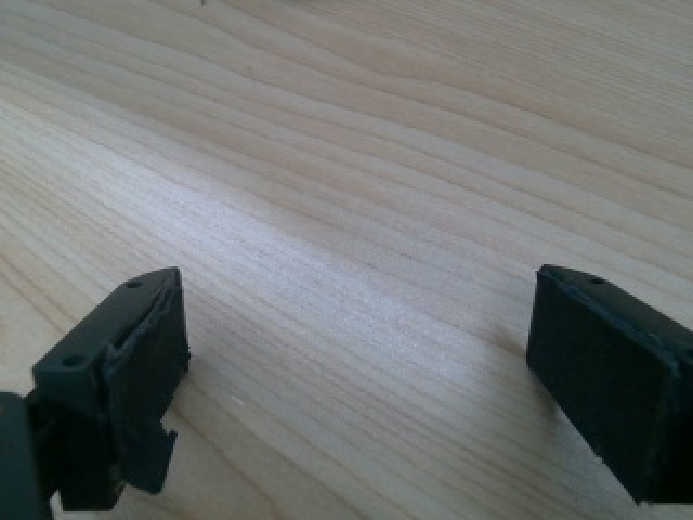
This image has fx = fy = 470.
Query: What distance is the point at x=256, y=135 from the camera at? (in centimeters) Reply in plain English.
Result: The point at x=256, y=135 sits 13.7 cm from the camera.
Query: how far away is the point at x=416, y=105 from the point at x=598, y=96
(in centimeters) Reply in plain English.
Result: Measured point to point, the point at x=598, y=96 and the point at x=416, y=105 are 5.8 cm apart.
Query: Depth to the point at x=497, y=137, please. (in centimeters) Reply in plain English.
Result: From the viewpoint of this photo, the point at x=497, y=137 is 14.1 cm away.
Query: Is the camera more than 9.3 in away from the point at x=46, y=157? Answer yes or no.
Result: no
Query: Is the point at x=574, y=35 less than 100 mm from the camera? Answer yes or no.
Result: no
